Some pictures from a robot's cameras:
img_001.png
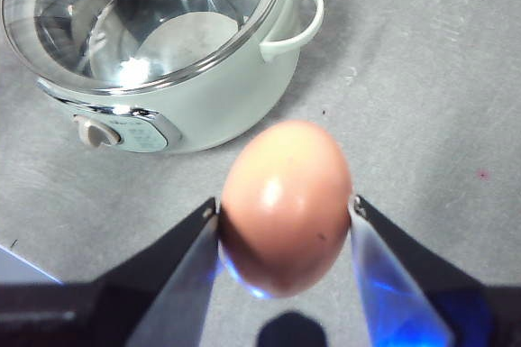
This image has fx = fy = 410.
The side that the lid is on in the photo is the left.
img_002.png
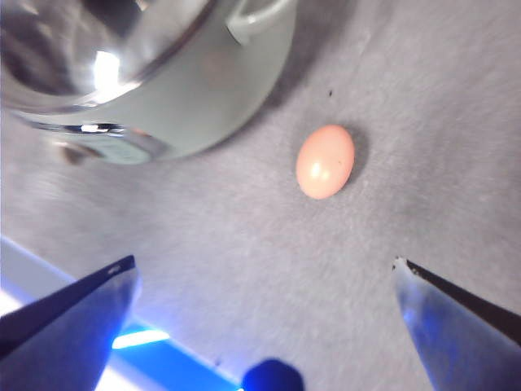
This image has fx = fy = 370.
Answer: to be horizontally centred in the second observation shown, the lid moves right.
